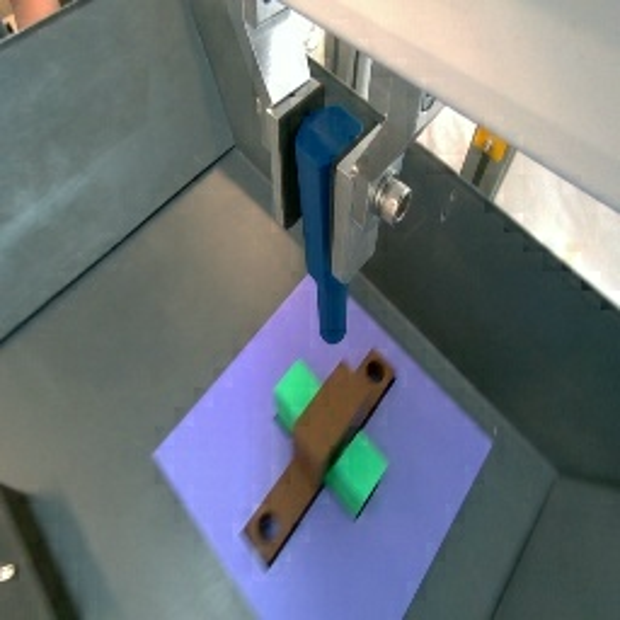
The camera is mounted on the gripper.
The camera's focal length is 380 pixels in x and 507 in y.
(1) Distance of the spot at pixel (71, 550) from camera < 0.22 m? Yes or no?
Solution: No
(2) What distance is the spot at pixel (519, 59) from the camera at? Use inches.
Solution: 2.4 in
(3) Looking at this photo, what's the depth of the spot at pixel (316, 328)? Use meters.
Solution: 0.406 m
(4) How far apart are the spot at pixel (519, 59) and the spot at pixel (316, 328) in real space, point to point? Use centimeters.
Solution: 34.8 cm
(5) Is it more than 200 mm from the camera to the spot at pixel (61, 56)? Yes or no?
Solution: Yes
